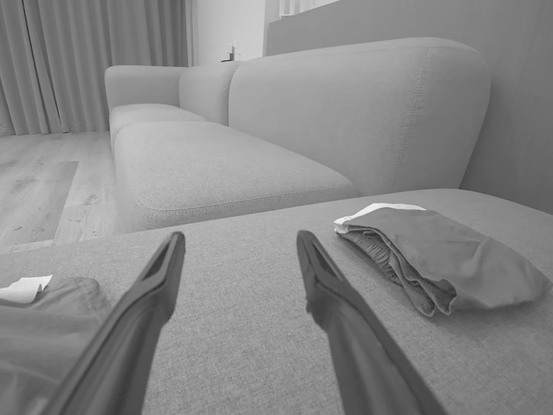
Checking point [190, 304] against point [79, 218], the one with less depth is point [190, 304].
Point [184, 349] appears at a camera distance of 18cm.
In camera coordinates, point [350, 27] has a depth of 117cm.
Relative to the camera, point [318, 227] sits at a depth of 38cm.
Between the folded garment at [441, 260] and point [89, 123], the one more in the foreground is the folded garment at [441, 260].
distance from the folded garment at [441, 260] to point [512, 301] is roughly 6cm
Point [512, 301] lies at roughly 23cm from the camera.
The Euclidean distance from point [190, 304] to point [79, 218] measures 116cm.
